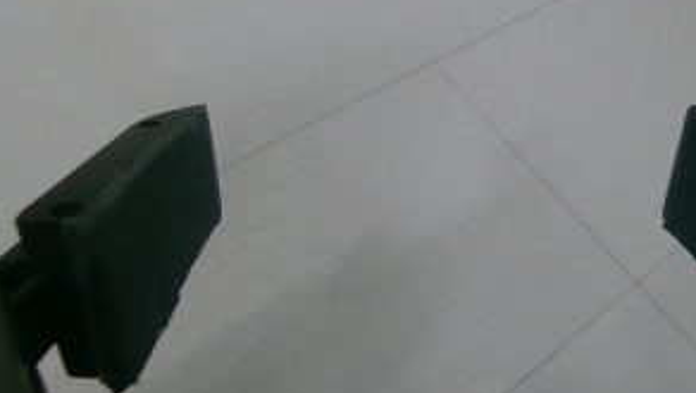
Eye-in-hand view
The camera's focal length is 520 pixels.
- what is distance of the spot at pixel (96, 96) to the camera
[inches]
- around 6.6 in
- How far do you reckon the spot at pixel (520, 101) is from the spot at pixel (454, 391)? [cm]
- around 9.2 cm
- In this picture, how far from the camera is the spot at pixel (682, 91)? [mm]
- around 162 mm
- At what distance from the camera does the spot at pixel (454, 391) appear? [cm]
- around 12.4 cm
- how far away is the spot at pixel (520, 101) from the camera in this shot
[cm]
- around 16.2 cm
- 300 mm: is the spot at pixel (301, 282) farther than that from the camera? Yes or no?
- no
